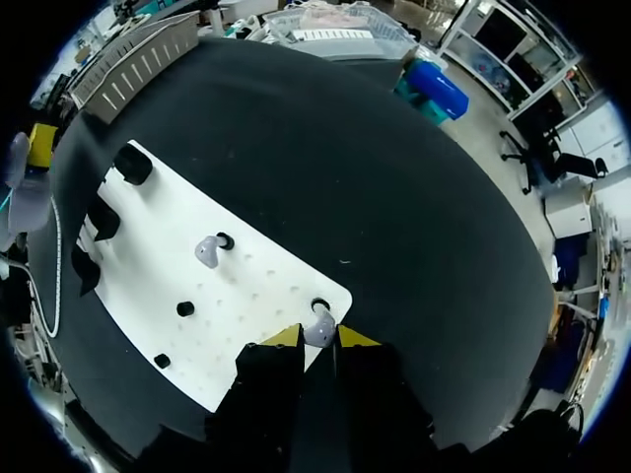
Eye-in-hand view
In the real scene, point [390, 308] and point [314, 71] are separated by 0.271 metres, point to point.
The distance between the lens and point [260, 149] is 0.163 metres.
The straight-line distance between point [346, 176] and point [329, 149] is 0.031 metres.
